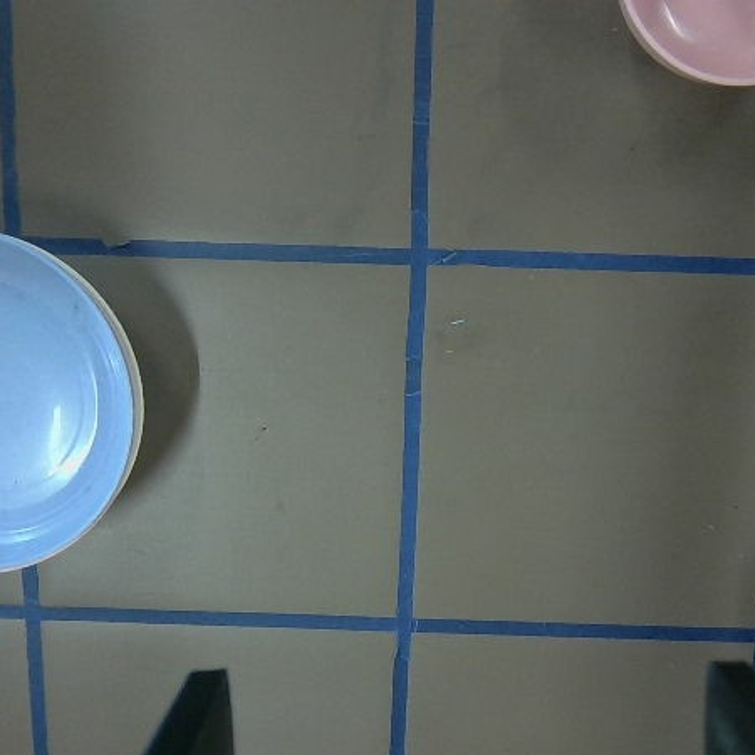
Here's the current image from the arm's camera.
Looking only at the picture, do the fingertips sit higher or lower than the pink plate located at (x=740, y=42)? lower
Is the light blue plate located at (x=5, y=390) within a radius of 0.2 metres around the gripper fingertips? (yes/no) no
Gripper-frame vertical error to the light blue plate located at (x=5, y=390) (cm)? up 3.0
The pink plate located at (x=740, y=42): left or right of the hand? right
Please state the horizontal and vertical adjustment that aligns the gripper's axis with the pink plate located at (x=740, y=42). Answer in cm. right 17.5, up 22.8
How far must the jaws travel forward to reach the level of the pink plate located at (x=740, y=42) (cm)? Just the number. 30.5
